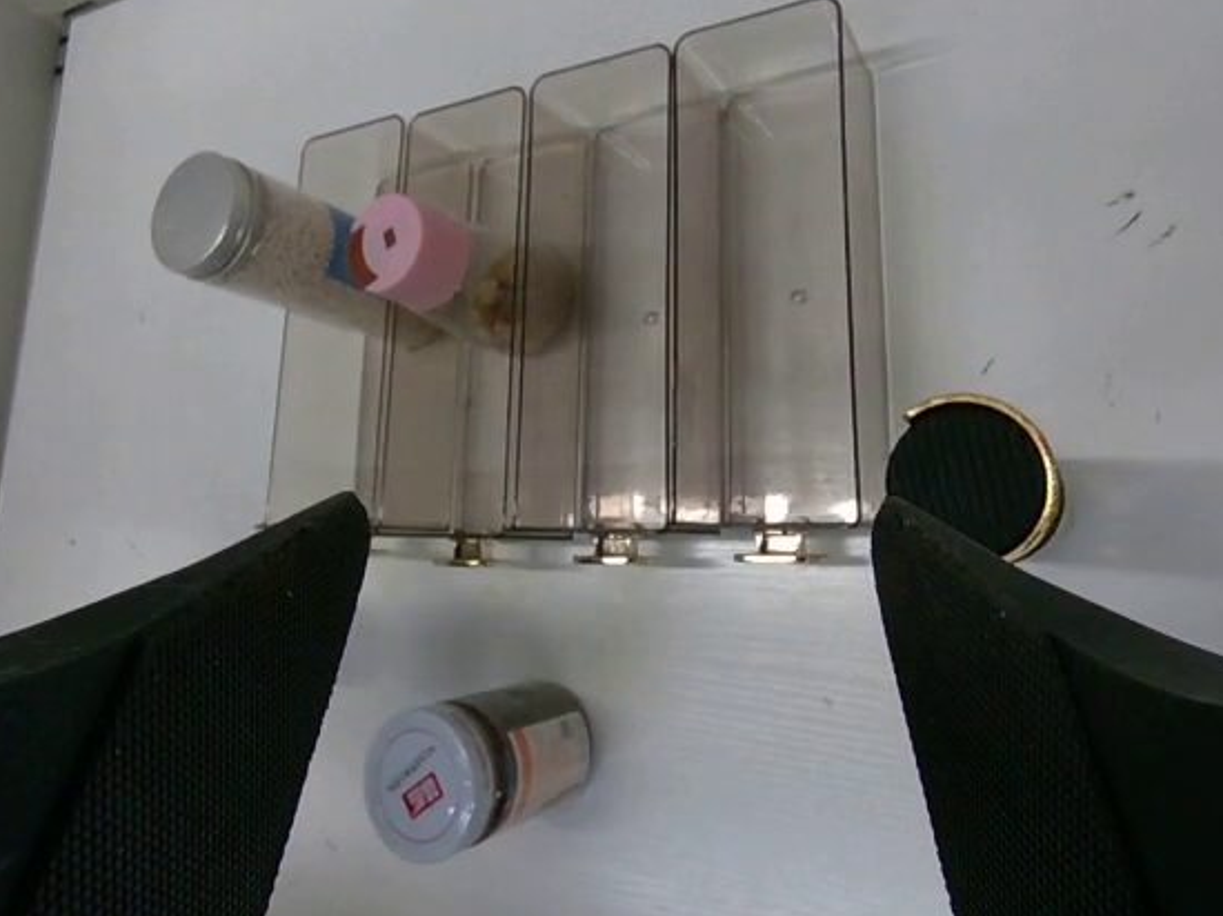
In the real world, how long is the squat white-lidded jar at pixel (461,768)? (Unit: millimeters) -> ~107 millimeters
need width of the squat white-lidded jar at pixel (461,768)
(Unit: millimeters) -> ~59 millimeters
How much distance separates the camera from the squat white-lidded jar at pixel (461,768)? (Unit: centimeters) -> ~35.1 centimeters
